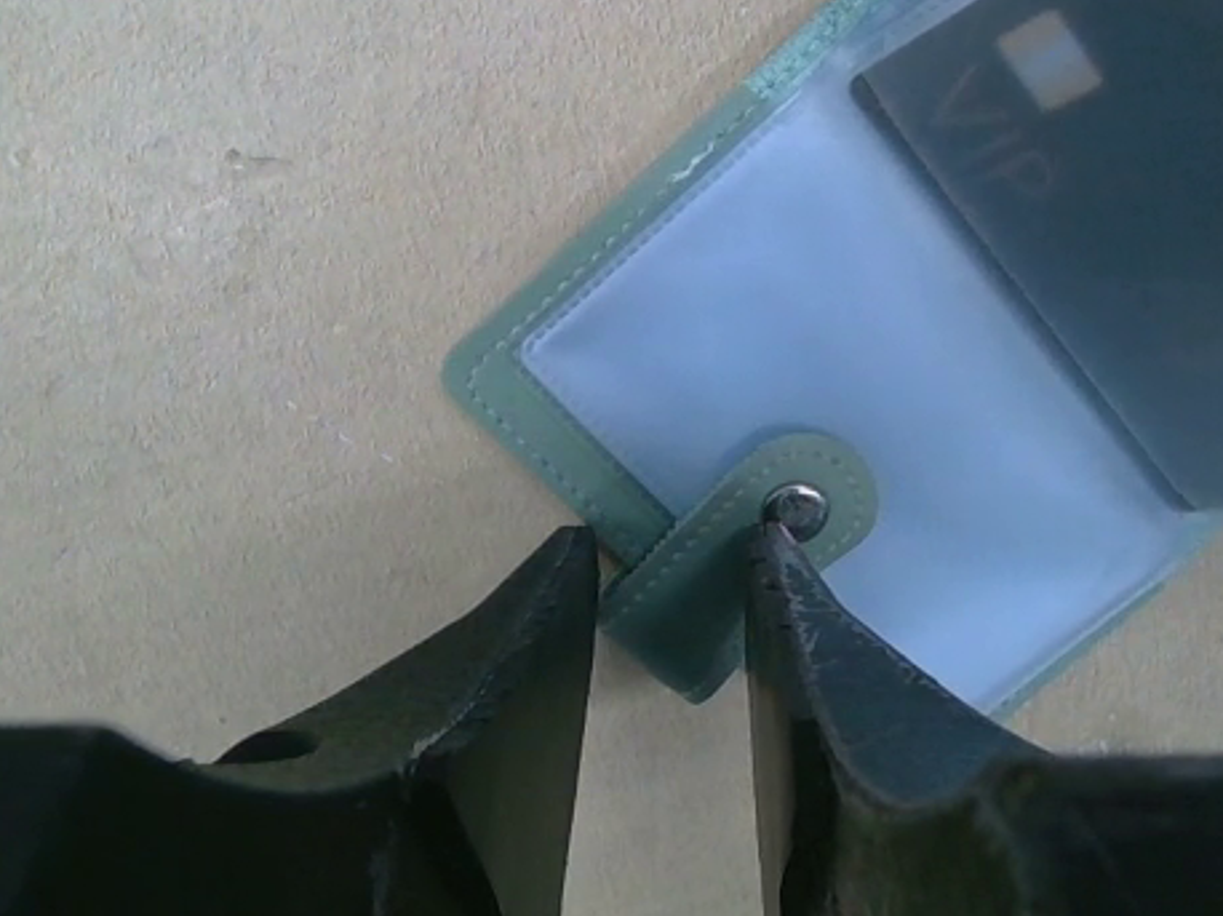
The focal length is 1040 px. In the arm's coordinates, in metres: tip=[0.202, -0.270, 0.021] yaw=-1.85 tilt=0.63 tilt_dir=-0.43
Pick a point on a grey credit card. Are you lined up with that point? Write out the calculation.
Grey credit card: pixel (1160, 126)
Going straight down, the gripper lands at: (668, 546)
Error right in the image ≈ 0.055 m
Error up in the image ≈ 0.058 m
Image right, in the arm's axes = (cos(yaw), sin(yaw)) = (cos(-1.85), sin(-1.85)) = (-0.276, -0.961)
Image up, in the arm's axes = (-sin(yaw), cos(yaw)) = (0.961, -0.276)
Move = error right × image right + error up × image up = 0.055 × (-0.276, -0.961) + 0.058 × (0.961, -0.276) = (0.041, -0.069) m
Target = tip + move = (0.202, -0.270) + (0.041, -0.069) = (0.243, -0.339) m
Length of the move = √(0.041² + (-0.069)²) = 0.080 m
Lined up (within 0.02 m)? 0.080 ≥ 0.02, so no
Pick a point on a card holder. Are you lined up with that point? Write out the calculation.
Card holder: pixel (1184, 284)
Going straight down, the gripper lands at: (668, 546)
Error right in the image ≈ 0.065 m
Error up in the image ≈ 0.039 m
Image right, in the arm's axes = (cos(yaw), sin(yaw)) = (cos(-1.85), sin(-1.85)) = (-0.276, -0.961)
Image up, in the arm's axes = (-sin(yaw), cos(yaw)) = (0.961, -0.276)
Move = error right × image right + error up × image up = 0.065 × (-0.276, -0.961) + 0.039 × (0.961, -0.276) = (0.020, -0.073) m
Target = tip + move = (0.202, -0.270) + (0.020, -0.073) = (0.222, -0.343) m
Length of the move = √(0.020² + (-0.073)²) = 0.076 m
Lined up (within 0.02 m)? 0.076 ≥ 0.02, so no
